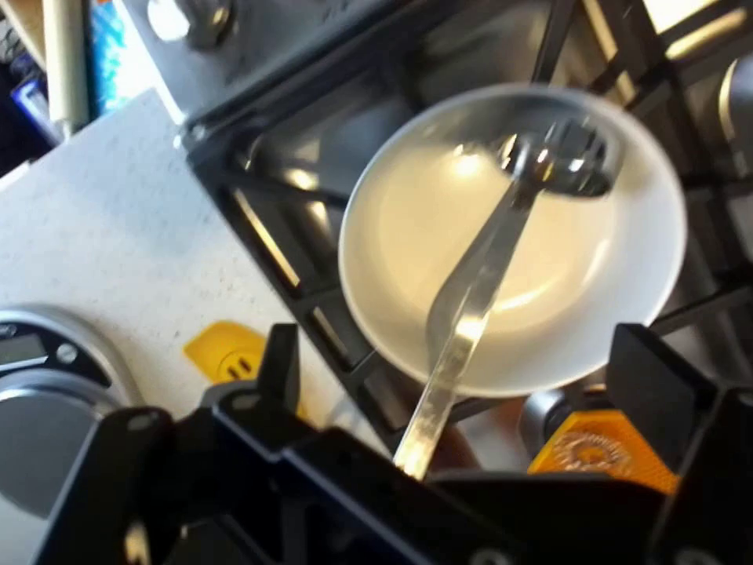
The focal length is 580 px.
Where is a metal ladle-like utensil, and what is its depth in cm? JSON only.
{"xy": [567, 163], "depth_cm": 30.8}
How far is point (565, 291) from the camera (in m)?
0.380
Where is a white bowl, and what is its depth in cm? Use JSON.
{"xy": [594, 267], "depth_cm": 37.0}
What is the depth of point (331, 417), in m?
0.489
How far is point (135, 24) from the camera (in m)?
0.369
